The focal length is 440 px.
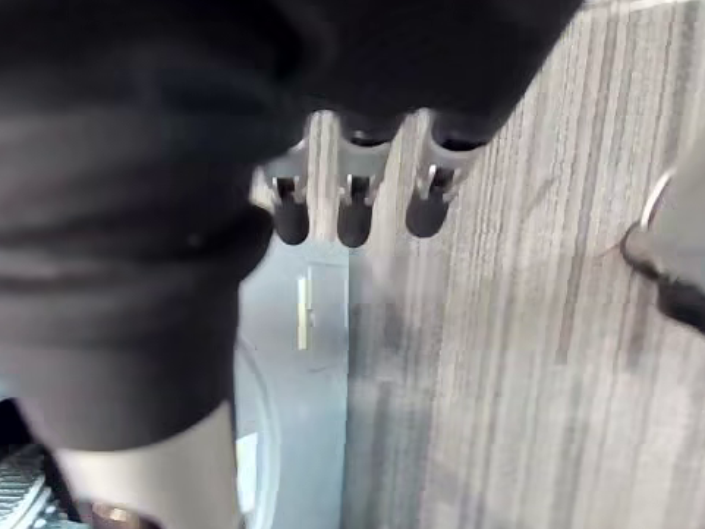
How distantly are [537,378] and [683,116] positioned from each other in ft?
1.019

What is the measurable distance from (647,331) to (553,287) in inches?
3.98

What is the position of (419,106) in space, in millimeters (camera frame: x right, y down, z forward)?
(11, -26, 75)

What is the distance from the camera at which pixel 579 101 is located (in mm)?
511

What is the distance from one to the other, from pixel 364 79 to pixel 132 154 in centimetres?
3.5

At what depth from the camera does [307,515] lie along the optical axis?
20.74 inches

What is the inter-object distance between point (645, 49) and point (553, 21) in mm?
528

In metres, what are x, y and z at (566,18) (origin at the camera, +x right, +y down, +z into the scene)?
(0.031, -0.036, 0.068)

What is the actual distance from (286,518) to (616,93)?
0.594 meters

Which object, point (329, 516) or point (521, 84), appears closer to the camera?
point (521, 84)

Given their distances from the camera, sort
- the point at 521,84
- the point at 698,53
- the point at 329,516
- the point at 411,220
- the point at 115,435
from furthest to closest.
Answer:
the point at 329,516 → the point at 698,53 → the point at 411,220 → the point at 521,84 → the point at 115,435

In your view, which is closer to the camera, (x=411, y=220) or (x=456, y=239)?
(x=411, y=220)

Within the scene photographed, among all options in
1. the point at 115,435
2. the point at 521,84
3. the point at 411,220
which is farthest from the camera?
the point at 411,220

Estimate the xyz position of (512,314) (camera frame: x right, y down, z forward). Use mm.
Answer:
(194, 62, 541)

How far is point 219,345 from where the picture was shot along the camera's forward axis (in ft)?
0.195

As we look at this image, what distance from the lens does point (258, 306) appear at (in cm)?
47.2

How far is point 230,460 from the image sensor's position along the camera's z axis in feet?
0.220

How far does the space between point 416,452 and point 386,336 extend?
16.6 cm

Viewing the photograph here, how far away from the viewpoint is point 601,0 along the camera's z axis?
500 millimetres

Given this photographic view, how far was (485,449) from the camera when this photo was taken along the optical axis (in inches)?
21.89

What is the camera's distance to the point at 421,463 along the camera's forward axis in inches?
23.59

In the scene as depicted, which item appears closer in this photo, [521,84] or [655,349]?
[521,84]

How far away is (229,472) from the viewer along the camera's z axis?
0.219ft
